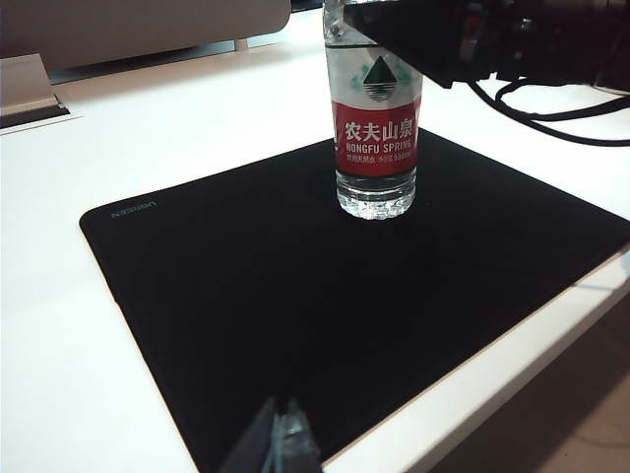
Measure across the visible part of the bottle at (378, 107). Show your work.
Actual size: about 5.8 cm
Opposite edges: (333, 111), (418, 104)
Apparent size = sqrt((418 - 333)^2 + (111 - 104)^2) = 85 px
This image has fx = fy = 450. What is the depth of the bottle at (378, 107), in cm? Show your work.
Distance from the camera = focal length * actual size / apparent size = 450 * 5.8 / 85 = 30.7 cm
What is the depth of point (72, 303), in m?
0.292
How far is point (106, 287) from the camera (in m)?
0.305
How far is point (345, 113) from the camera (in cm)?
30.5
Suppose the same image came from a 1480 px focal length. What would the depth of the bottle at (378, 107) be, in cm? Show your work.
Distance from the camera = focal length * actual size / apparent size = 1480 * 5.8 / 85 = 101.0 cm
